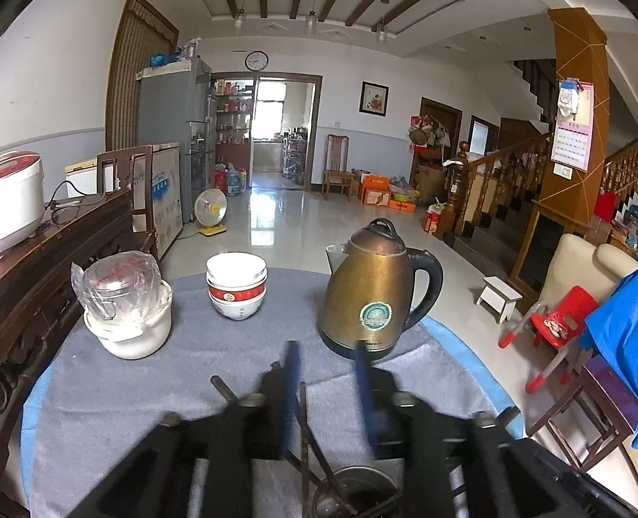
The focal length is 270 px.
> what depth is the spot at x=427, y=163 at
a. 17.67 m
b. 4.55 m
c. 8.97 m
d. 2.31 m
b.
> how much further is the spot at x=226, y=148 than the spot at x=335, y=478 from the cam
a. 31.51 m
b. 15.49 m
c. 7.62 m
d. 3.74 m
d.
> How far away does the spot at x=349, y=155 sit from the point where this was shot?
a. 4.37 m
b. 6.58 m
a.
> hey which is further back, the spot at x=520, y=389 or the spot at x=453, y=171
a. the spot at x=453, y=171
b. the spot at x=520, y=389
a.
> What depth would a depth sensor at the camera report for the spot at x=333, y=212?
a. 2.15 m
b. 1.31 m
c. 0.79 m
d. 3.56 m
d.
